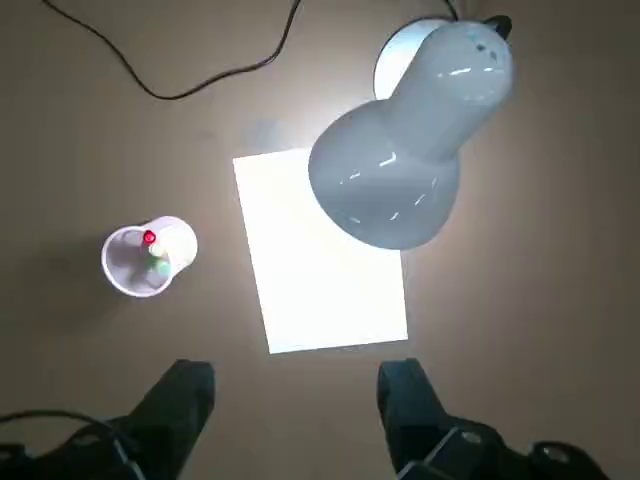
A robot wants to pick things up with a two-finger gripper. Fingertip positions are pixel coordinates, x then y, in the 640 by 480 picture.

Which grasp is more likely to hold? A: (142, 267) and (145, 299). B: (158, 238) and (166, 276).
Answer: A

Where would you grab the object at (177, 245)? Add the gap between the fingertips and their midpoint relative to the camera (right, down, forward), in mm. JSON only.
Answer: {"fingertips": [[154, 221], [170, 292]], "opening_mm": 90, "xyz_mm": [-196, 17, 471]}

